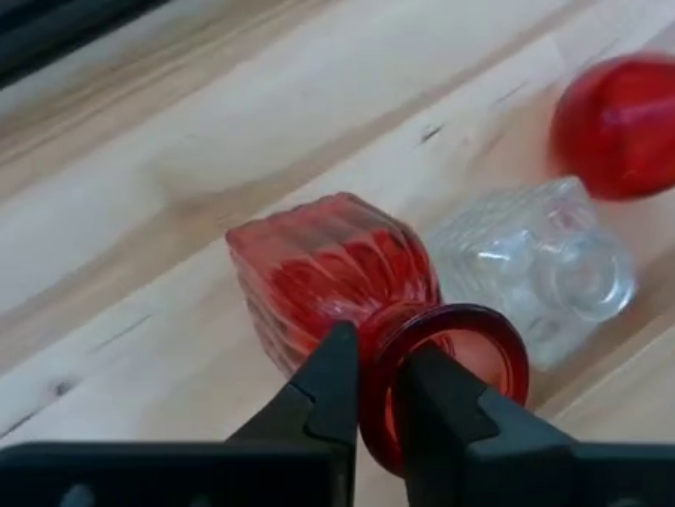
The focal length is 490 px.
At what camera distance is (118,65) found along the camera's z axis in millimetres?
200

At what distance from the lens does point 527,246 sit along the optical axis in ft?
0.537

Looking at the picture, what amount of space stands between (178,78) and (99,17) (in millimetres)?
37

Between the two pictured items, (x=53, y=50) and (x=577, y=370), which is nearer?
(x=53, y=50)

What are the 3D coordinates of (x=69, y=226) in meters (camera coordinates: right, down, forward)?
(-0.110, -0.011, 0.196)

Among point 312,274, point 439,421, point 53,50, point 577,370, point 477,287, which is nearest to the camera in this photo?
point 439,421

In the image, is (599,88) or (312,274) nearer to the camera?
(312,274)

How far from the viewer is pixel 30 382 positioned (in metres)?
0.193

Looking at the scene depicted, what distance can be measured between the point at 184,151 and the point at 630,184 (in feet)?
0.651

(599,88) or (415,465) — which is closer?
(415,465)

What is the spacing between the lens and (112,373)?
20.1 cm

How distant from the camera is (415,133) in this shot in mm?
233

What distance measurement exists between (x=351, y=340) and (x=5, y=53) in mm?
183

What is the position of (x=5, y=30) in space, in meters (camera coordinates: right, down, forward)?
(-0.126, -0.084, 0.182)

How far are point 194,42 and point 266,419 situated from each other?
19.0 cm

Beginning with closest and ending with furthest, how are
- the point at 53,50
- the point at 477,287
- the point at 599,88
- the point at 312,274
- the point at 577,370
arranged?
1. the point at 312,274
2. the point at 477,287
3. the point at 53,50
4. the point at 599,88
5. the point at 577,370

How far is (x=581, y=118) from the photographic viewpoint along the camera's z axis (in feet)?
0.724

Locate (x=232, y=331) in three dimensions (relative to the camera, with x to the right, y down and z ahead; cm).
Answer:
(-4.6, 3.4, 21.3)

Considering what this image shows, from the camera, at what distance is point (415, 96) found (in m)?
0.233

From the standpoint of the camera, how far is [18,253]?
19.2cm

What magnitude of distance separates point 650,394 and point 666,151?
106mm

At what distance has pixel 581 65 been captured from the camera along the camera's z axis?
0.256 metres

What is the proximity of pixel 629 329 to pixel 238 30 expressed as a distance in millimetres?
251
